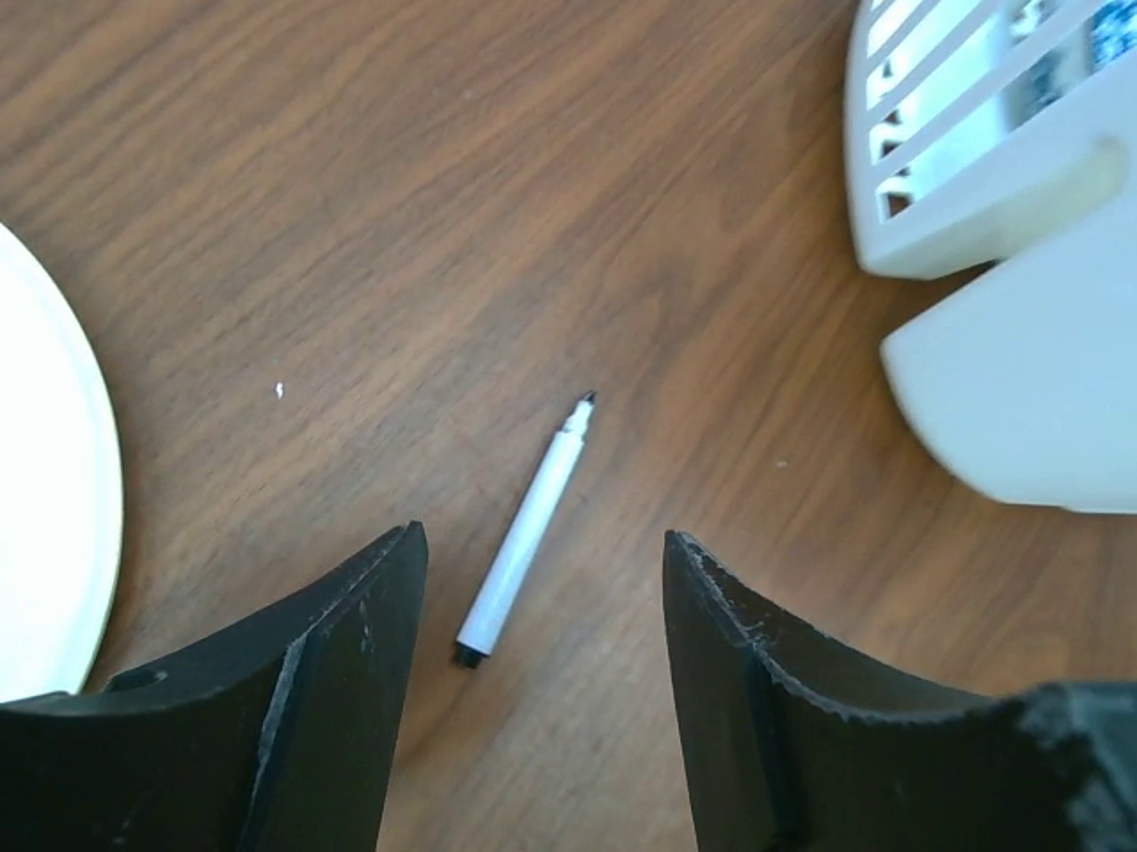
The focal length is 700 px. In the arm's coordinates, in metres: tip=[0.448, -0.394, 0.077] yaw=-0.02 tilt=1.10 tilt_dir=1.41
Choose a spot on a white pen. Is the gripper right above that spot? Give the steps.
White pen: at (494, 599)
Spot straight below the gripper: (503, 557)
Error right in the picture ~ -0.003 m
Error up in the picture ~ -0.011 m
Picture right, in the arm's axes = (cos(yaw), sin(yaw)) = (cos(-0.02), sin(-0.02)) = (1.000, -0.020)
Picture up, in the arm's axes = (-sin(yaw), cos(yaw)) = (0.020, 1.000)
Move = error right * picture right + error up * picture up = -0.003 * (1.000, -0.020) + (-0.011) * (0.020, 1.000) = (-0.003, -0.011) m
New position = tip + move = (0.448, -0.394) + (-0.003, -0.011) = (0.445, -0.405) m
Distance to move = sqrt((-0.003)**2 + (-0.011)**2) = 0.011 m
Lined up (within 0.02 m)? 0.011 < 0.02, so yes
